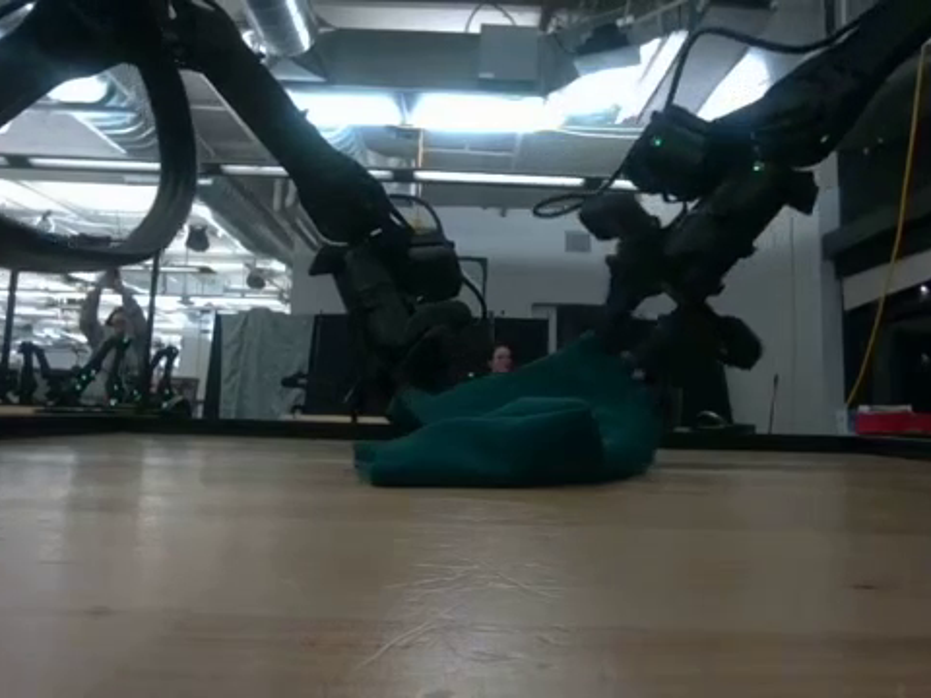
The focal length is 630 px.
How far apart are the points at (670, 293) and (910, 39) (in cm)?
25.1
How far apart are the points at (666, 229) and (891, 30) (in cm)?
21.0
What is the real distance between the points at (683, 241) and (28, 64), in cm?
50.5
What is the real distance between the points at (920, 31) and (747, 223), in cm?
18.1
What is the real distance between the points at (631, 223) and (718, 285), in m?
0.09
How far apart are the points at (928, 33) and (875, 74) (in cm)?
5.0
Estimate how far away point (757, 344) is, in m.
0.52
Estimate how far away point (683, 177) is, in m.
0.53
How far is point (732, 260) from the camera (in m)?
0.51
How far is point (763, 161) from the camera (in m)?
0.50
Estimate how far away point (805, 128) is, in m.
0.48
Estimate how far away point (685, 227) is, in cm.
50.8
